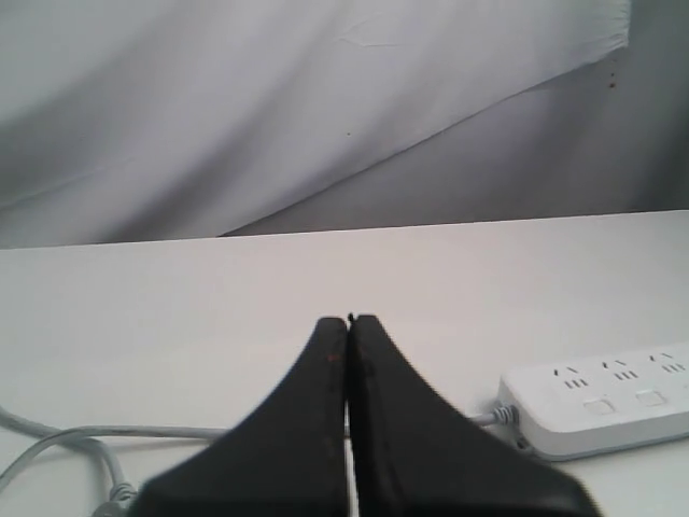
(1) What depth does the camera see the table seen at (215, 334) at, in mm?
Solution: 486
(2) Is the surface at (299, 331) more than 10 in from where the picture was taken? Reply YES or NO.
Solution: YES
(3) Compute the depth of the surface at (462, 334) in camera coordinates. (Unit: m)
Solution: 0.484
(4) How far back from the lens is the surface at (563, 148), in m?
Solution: 0.967
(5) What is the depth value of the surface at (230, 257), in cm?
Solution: 62.7
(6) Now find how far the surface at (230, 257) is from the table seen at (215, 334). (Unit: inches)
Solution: 6.1
